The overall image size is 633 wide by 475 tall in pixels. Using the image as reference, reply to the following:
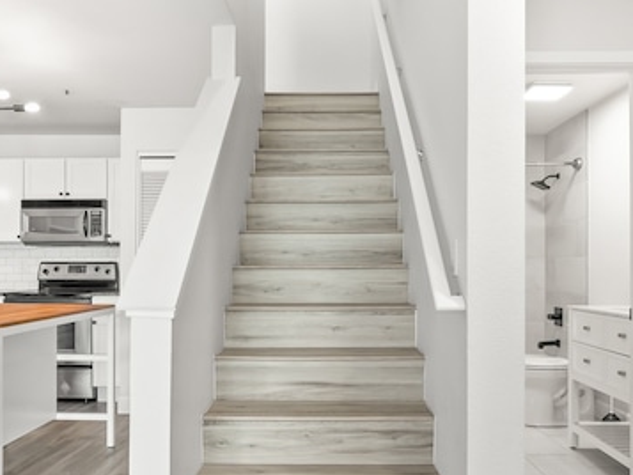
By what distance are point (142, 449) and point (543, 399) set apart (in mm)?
3503

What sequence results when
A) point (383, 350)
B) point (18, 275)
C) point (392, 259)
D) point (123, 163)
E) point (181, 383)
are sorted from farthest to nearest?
point (18, 275) → point (123, 163) → point (392, 259) → point (383, 350) → point (181, 383)

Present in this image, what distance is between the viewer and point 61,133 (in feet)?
21.2

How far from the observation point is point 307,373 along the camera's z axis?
8.70 feet

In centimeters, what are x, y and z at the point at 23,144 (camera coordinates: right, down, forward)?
(-299, -94, 643)

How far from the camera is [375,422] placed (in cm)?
237

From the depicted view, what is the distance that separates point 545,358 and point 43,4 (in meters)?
4.22

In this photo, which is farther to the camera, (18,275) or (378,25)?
(18,275)

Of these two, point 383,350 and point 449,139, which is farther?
point 383,350

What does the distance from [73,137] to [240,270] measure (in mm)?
4073

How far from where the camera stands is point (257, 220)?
3.62 metres

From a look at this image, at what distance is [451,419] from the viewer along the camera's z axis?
2.05 metres

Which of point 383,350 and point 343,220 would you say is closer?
point 383,350

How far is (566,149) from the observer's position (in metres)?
5.34

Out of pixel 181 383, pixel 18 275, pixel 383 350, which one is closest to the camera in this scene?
pixel 181 383

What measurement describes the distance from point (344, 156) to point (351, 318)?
4.57 feet

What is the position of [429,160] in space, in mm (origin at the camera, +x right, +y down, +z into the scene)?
(468, -314, 2574)

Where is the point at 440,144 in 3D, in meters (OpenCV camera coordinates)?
(0.46, -0.34, 2.34)

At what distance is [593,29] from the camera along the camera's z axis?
2.88m

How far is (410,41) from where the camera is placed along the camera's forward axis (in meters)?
3.15

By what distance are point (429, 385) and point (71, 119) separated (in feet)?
15.8

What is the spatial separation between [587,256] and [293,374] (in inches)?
125

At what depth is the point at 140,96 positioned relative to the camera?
17.6 feet
